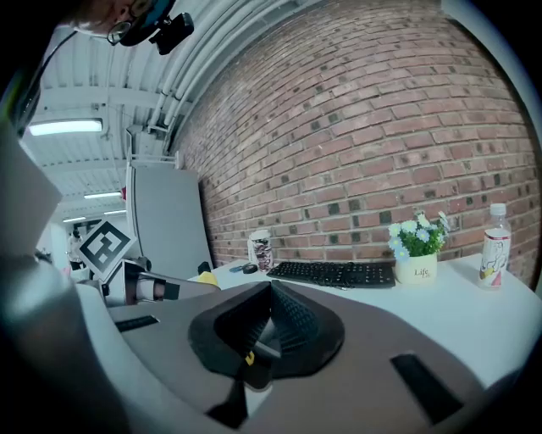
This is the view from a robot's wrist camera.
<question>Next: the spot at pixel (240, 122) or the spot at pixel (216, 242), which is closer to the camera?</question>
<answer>The spot at pixel (240, 122).</answer>
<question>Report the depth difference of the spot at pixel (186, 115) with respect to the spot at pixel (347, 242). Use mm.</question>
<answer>851 millimetres.</answer>
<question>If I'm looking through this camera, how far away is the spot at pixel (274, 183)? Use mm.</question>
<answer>594 millimetres.</answer>
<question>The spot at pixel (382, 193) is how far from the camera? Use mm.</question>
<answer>341 millimetres.</answer>
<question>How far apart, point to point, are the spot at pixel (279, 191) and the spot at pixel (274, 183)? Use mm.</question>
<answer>44 millimetres.</answer>
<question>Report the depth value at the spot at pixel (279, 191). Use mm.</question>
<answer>585 millimetres.</answer>
